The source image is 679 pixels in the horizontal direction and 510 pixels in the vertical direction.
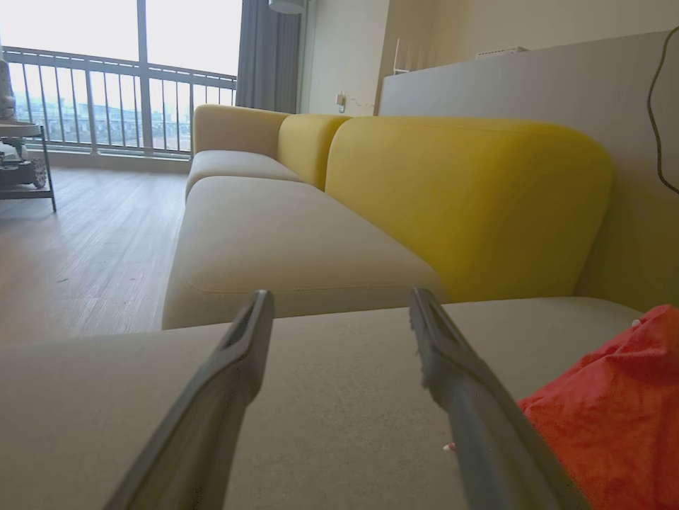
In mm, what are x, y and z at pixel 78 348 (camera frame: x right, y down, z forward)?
(-272, 97, 348)

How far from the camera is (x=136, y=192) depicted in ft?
8.410

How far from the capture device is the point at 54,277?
3.979 ft

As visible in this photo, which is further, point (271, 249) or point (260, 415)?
point (271, 249)

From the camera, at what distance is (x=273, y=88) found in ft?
11.574

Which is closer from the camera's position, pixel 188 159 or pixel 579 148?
pixel 579 148

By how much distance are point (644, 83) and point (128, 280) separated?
158.3 centimetres

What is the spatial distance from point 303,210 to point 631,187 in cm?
80.5

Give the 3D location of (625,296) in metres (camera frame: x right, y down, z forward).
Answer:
(0.620, 0.089, 0.727)

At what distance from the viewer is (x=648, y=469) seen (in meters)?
0.206

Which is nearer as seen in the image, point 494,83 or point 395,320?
point 395,320

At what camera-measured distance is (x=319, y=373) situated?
1.094 ft

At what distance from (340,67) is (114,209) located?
1721 mm

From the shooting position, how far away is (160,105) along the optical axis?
3463 mm

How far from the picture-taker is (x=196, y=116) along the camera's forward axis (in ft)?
8.785

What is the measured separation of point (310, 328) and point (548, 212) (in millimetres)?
569

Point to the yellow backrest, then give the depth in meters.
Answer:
(466, 199), 0.764 meters

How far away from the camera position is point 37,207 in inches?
76.02
